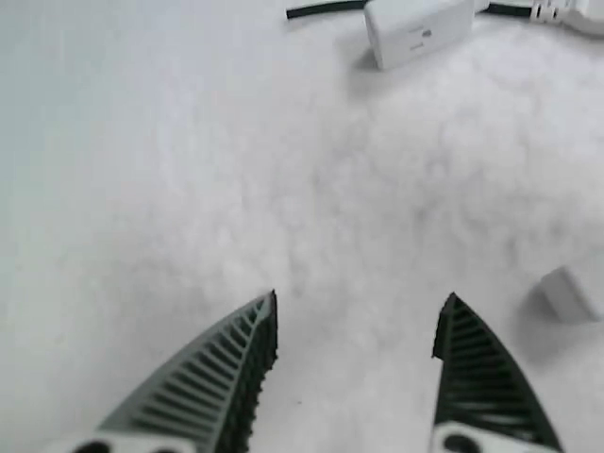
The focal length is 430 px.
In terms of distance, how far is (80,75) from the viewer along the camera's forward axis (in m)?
0.233

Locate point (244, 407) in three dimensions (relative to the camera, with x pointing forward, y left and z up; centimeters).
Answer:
(9.4, 1.0, -4.1)

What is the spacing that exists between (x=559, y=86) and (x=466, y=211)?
0.062 metres

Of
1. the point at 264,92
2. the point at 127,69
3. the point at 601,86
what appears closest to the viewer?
the point at 601,86

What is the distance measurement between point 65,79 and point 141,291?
5.05 inches

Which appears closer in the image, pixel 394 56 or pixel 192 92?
pixel 394 56

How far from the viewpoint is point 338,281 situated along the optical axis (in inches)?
6.89

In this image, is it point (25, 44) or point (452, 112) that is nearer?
point (452, 112)

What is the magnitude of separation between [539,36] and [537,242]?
0.280 ft

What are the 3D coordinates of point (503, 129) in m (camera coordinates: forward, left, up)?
(0.172, -0.084, 0.037)

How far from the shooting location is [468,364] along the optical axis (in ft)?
0.324

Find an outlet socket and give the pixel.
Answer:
(415, 27)

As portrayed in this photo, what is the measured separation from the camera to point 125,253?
0.202 meters

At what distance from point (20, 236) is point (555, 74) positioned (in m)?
0.257

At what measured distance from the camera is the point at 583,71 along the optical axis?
0.556 ft

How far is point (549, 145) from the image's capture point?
0.167 m

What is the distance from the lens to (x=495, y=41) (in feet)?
0.589

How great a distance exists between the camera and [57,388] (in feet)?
0.639
